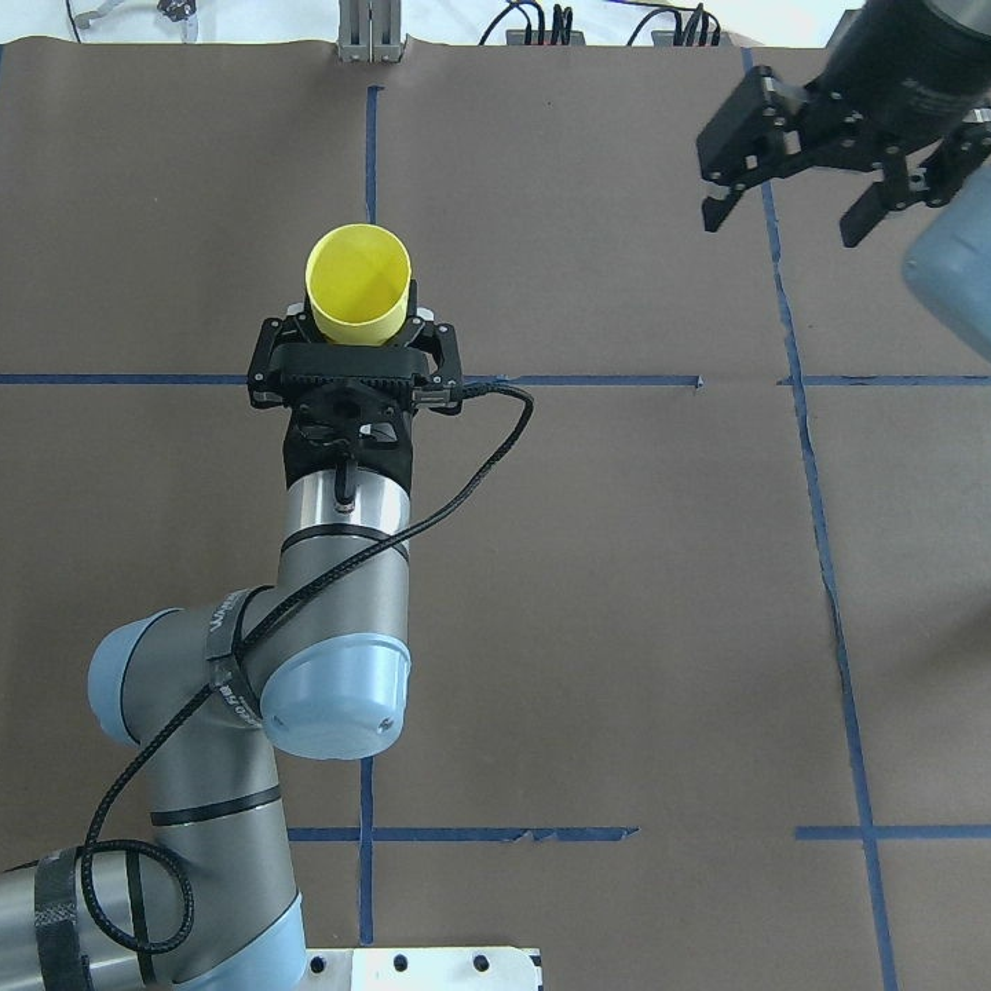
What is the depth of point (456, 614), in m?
0.819
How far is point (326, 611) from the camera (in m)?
0.504
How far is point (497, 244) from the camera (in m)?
0.949
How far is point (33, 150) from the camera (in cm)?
98.0
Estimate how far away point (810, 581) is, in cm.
83.0
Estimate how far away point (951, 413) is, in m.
0.890
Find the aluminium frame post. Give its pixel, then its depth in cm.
(369, 30), 99.2 cm
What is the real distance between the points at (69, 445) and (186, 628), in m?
0.387
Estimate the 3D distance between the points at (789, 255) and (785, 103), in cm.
48.7
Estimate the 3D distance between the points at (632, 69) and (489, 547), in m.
0.562
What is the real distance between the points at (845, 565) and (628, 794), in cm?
28.0
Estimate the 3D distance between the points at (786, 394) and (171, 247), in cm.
60.5
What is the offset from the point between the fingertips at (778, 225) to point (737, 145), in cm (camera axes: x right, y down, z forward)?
-5.4, -2.0, -8.0
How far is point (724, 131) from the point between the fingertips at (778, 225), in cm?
10.1
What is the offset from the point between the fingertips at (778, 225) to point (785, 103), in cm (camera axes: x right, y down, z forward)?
-3.5, -3.6, -9.6
